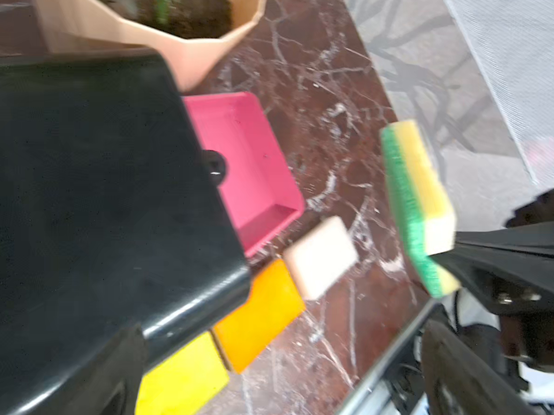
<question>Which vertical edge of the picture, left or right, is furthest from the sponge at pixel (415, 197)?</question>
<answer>left</answer>
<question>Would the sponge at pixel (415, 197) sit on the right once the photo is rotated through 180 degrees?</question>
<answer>no</answer>
